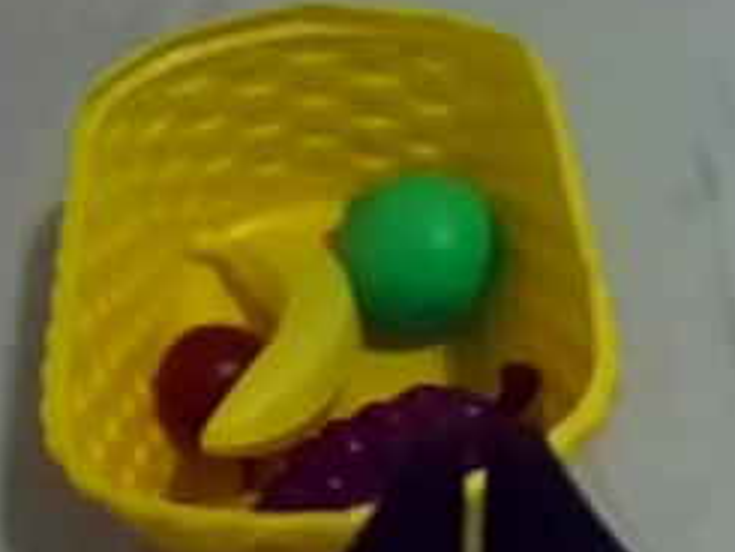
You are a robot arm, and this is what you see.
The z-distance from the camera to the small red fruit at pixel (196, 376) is 42.6 centimetres.
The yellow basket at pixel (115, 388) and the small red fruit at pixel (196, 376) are 3.5 centimetres apart.
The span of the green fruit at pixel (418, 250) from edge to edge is 6.3 centimetres.
